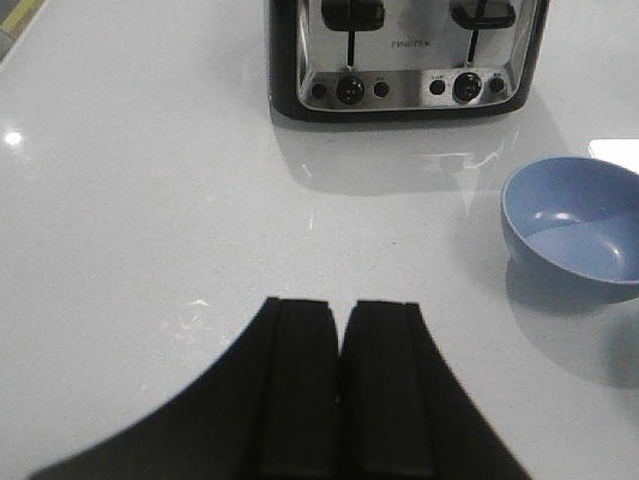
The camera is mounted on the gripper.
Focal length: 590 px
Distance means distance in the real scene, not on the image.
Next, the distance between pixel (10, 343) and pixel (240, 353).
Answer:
15.6 inches
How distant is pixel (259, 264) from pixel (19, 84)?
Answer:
15.0 inches
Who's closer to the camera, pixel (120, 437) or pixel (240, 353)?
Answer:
Pixel (120, 437)
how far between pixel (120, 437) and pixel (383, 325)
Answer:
2.0 inches
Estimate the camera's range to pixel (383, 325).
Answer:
4.2 inches
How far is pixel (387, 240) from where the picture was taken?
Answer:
19.4 inches
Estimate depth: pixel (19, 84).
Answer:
25.7 inches
